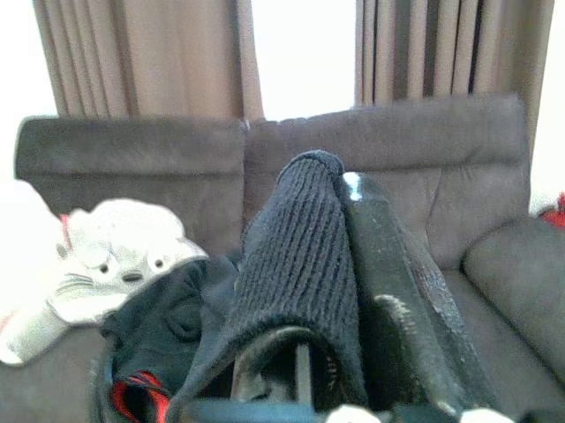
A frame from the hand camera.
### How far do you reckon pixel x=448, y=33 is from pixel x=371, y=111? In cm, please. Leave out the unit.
37.3

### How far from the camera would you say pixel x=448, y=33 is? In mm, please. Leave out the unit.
1136

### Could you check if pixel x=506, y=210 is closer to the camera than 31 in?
No.

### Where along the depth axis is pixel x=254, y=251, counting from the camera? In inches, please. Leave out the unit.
2.5

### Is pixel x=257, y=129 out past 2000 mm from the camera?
No.

